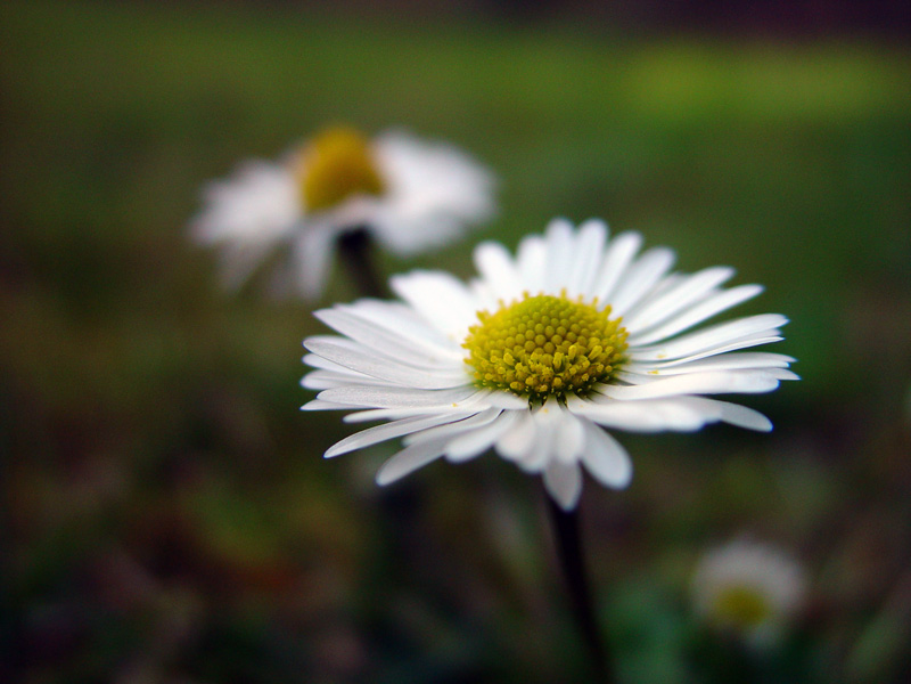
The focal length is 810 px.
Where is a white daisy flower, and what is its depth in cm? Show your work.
Pixel: (544, 357)
Endpoints: (302, 381), (780, 336)
Span in the image = √((780 − 302)² + (381 − 336)²) = 480 px
Physical span ≈ 2.5 cm
Distance = focal length × physical span ÷ span in the image = 810 × 2.5 ÷ 480 = 4.2 cm
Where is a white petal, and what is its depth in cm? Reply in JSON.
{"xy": [695, 384], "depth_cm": 3.5}
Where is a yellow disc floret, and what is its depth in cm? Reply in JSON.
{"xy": [546, 347], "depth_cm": 4.2}
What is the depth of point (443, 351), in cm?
4.6
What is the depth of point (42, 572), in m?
0.056
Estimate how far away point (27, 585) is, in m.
0.054
